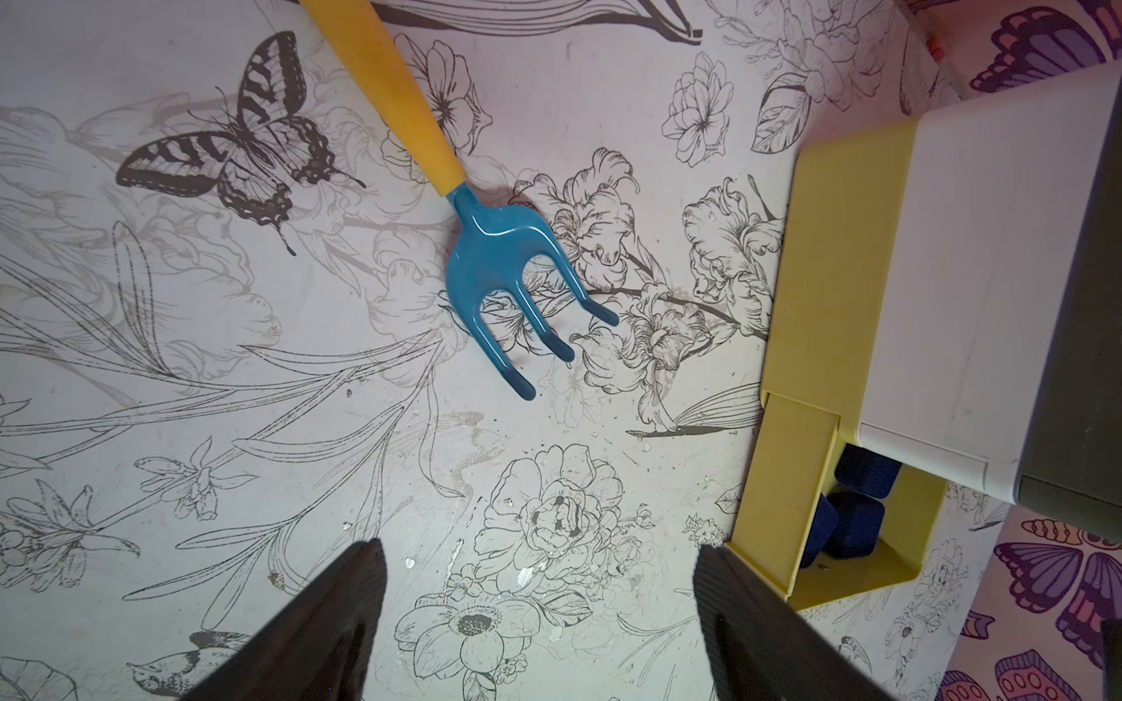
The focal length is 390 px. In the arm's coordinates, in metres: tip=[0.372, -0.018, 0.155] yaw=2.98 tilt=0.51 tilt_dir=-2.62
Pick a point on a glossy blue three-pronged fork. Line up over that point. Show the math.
Glossy blue three-pronged fork: at (504, 267)
Where the gripper would land: (441, 398)
Offset right in the image ≈ 0.035 m
Offset up in the image ≈ 0.071 m
Image right, in the arm's axes = (cos(yaw), sin(yaw)) = (cos(2.98), sin(2.98)) = (-0.987, 0.161)
Image up, in the arm's axes = (-sin(yaw), cos(yaw)) = (-0.161, -0.987)
Move = offset right × image right + offset up × image up = 0.035 × (-0.987, 0.161) + 0.071 × (-0.161, -0.987) = (-0.046, -0.064) m
Goal = tip + move = (0.372, -0.018) + (-0.046, -0.064) = (0.326, -0.082) m
Distance to move = √((-0.046)² + (-0.064)²) = 0.079 m
Lined up before the move (within 0.02 m)? 0.079 ≥ 0.02, so no
